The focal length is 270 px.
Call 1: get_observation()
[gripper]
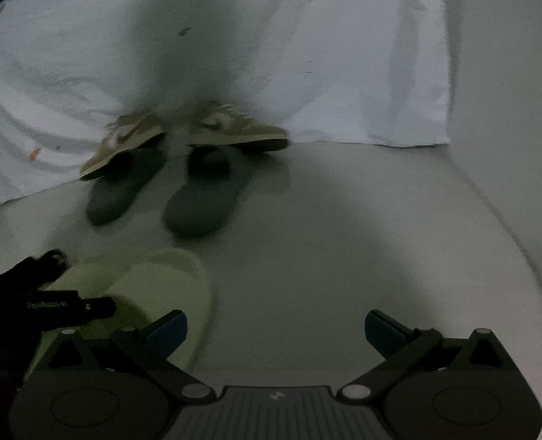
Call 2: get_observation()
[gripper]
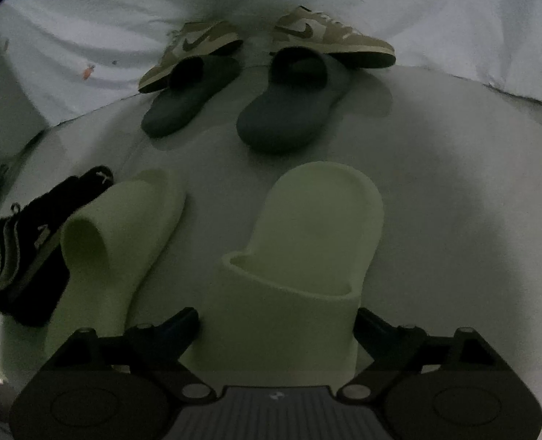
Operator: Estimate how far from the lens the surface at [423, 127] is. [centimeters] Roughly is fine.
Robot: It's roughly 31 cm from the lens.
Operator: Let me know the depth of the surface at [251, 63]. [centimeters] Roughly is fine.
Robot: It's about 53 cm away.
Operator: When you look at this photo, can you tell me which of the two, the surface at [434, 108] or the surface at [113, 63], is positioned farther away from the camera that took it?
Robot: The surface at [113, 63], it's more distant.
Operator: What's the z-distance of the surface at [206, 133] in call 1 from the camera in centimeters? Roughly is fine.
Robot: Depth: 57 cm.
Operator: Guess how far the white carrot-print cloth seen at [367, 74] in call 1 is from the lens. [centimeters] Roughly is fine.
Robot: I'd estimate 51 cm.
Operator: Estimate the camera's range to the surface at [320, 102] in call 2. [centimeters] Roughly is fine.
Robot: Depth: 30 cm.
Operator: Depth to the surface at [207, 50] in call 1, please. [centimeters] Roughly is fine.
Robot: Estimated at 51 cm.
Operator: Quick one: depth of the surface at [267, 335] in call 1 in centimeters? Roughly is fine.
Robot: Looks like 27 cm.
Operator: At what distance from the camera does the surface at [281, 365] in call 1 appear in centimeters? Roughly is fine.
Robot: That's 24 cm.
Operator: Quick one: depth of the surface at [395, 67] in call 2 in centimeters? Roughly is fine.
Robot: About 44 cm.
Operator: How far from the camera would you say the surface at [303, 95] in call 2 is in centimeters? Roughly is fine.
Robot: That's 31 cm.
